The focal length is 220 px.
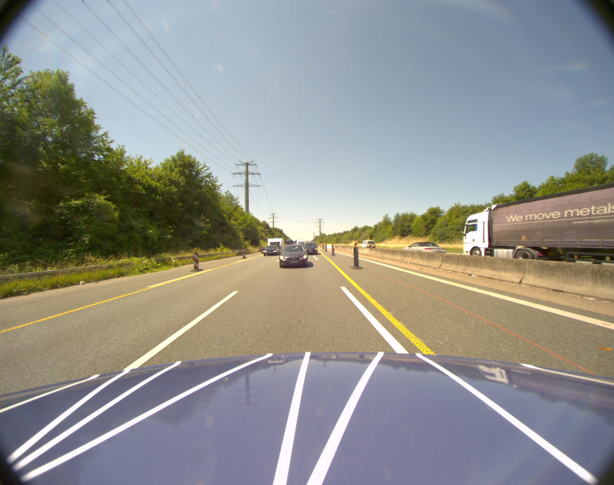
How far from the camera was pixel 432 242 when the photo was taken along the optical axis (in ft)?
149

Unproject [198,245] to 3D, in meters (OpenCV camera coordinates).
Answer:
(-14.62, 0.08, 28.85)

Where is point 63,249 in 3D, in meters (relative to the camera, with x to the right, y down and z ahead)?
(-15.03, 0.29, 13.27)

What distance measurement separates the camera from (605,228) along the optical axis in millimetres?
9638

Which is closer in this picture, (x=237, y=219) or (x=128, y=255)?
(x=128, y=255)

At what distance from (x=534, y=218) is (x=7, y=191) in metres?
30.0

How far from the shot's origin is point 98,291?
8.98m

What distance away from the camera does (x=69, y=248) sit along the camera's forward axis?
44.5 ft

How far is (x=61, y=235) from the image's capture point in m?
14.3

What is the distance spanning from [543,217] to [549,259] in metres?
2.34

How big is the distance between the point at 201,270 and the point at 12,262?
821cm

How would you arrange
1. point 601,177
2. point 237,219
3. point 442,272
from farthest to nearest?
1. point 237,219
2. point 601,177
3. point 442,272

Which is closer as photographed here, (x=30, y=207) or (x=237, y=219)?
(x=30, y=207)

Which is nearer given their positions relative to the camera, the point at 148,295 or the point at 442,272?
the point at 148,295

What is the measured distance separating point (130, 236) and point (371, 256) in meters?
20.9

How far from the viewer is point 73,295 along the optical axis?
835cm

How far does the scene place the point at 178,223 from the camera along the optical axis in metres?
27.5

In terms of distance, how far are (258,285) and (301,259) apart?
4.70 m

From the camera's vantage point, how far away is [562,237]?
11.2m

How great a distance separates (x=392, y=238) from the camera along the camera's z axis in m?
71.9

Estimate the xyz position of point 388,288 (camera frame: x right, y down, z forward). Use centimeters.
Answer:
(280, 150, 749)

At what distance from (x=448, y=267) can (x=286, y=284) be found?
25.5 ft

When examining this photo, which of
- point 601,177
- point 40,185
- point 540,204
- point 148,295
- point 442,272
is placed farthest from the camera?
point 601,177
